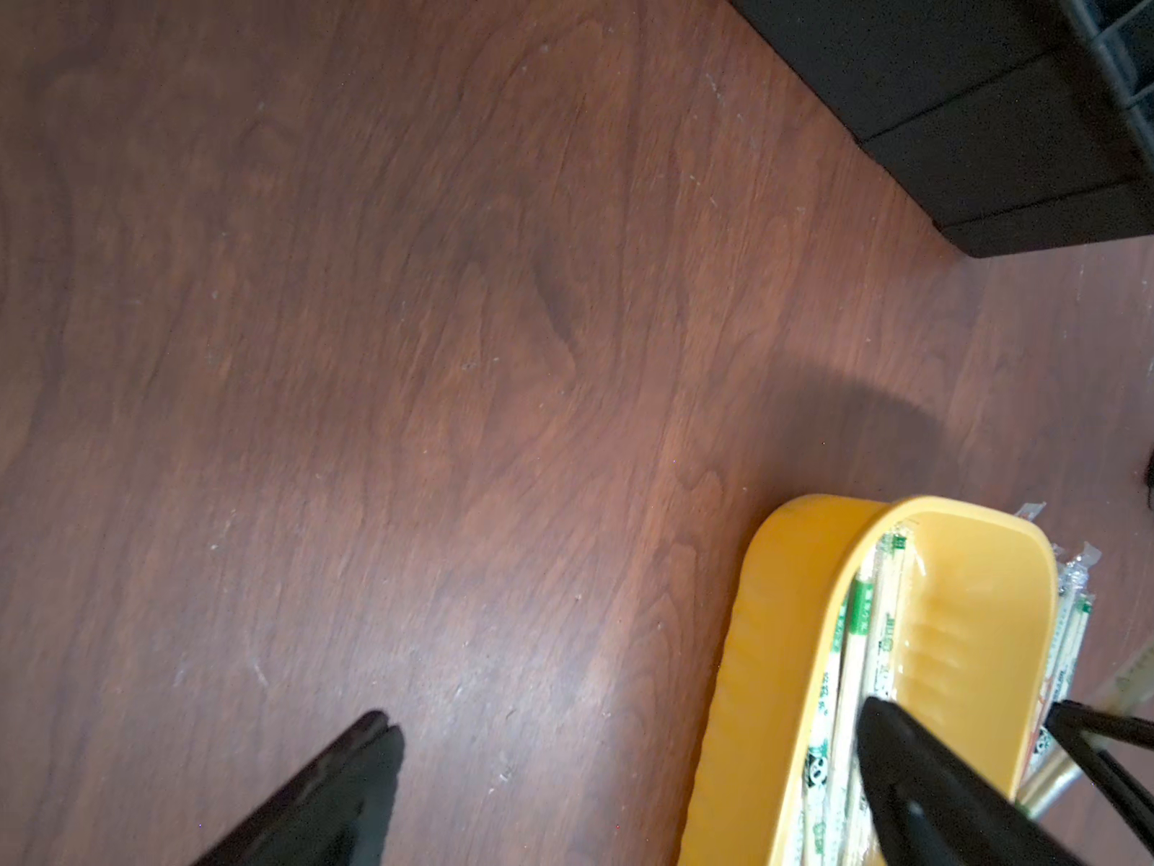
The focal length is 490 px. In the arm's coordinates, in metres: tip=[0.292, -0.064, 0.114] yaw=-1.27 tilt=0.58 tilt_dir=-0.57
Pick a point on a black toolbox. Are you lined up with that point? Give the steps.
Black toolbox: at (1071, 121)
Going straight down, the gripper lands at: (518, 552)
Gap right in the picture ≈ 0.186 m
Gap up in the picture ≈ 0.148 m
Picture right, in the arm's axes = (cos(yaw), sin(yaw)) = (cos(-1.27), sin(-1.27)) = (0.296, -0.955)
Picture up, in the arm's axes = (-sin(yaw), cos(yaw)) = (0.955, 0.296)
Move = gap right * picture right + gap up * picture up = 0.186 * (0.296, -0.955) + 0.148 * (0.955, 0.296) = (0.196, -0.134) m
Target = tip + move = (0.292, -0.064) + (0.196, -0.134) = (0.488, -0.198) m
Distance to move = sqrt(0.196^2 + (-0.134)^2) = 0.237 m
Lined up (within 0.02 m)? 0.237 >= 0.02, so no
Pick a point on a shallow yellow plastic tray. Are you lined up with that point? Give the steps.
Shallow yellow plastic tray: at (974, 611)
Going straight down, the gripper lands at: (518, 552)
Gap right in the picture ≈ 0.252 m
Gap up in the picture ≈ -0.062 m
Picture right, in the arm's axes = (cos(yaw), sin(yaw)) = (cos(-1.27), sin(-1.27)) = (0.296, -0.955)
Picture up, in the arm's axes = (-sin(yaw), cos(yaw)) = (0.955, 0.296)
Move = gap right * picture right + gap up * picture up = 0.252 * (0.296, -0.955) + (-0.062) * (0.955, 0.296) = (0.015, -0.259) m
Target = tip + move = (0.292, -0.064) + (0.015, -0.259) = (0.307, -0.323) m
Distance to move = sqrt(0.015^2 + (-0.259)^2) = 0.259 m
Lined up (within 0.02 m)? 0.259 >= 0.02, so no
